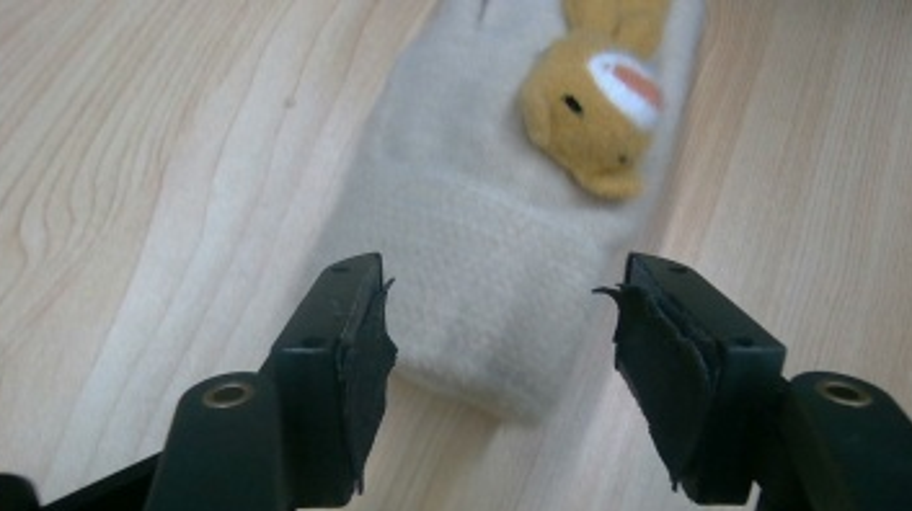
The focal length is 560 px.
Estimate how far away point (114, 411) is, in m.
0.158
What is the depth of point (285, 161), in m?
0.189
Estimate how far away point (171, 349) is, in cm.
16.5
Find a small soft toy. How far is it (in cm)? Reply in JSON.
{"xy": [590, 96], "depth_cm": 14.1}
